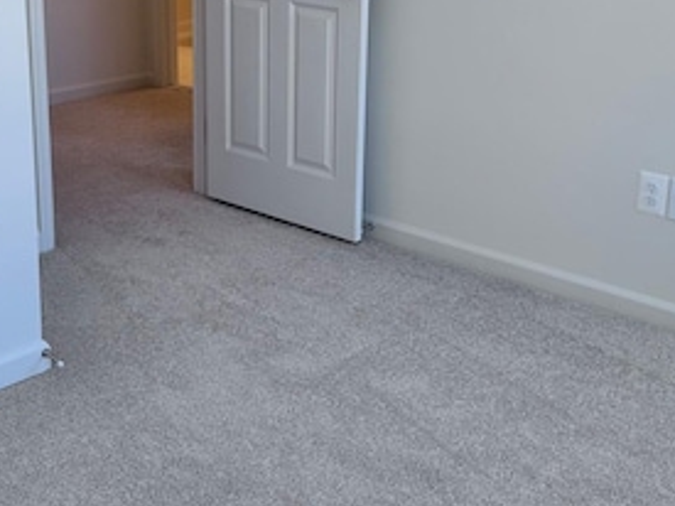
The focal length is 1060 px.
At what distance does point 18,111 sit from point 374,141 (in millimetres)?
1509

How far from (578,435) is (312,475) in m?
0.67

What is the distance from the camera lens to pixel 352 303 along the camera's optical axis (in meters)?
3.36

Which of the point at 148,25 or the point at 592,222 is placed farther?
the point at 148,25

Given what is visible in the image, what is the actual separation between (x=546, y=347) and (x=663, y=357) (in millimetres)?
326

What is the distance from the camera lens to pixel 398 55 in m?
3.64

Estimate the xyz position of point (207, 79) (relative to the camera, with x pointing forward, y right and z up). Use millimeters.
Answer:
(4115, -511, 680)

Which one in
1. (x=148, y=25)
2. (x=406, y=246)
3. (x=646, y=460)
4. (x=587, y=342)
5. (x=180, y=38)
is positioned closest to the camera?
(x=646, y=460)

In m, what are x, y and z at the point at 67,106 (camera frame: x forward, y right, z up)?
(5.64, -1.45, 0.79)

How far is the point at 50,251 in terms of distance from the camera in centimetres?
371

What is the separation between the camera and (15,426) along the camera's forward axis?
2.65 meters

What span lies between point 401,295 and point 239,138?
1048 mm

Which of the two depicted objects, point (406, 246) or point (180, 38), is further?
point (180, 38)

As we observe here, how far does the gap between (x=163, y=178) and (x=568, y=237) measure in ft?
6.15

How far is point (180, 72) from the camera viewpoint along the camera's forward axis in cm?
645

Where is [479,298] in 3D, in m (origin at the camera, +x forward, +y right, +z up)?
(3.42, 0.45, -0.14)

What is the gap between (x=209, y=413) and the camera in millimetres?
2715

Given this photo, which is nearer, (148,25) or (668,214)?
(668,214)

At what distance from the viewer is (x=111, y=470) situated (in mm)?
2477

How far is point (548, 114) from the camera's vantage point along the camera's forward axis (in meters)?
3.32

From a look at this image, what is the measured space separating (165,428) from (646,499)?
3.70 feet

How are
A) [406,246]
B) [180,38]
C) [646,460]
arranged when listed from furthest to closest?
[180,38], [406,246], [646,460]

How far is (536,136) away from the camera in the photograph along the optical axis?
338cm
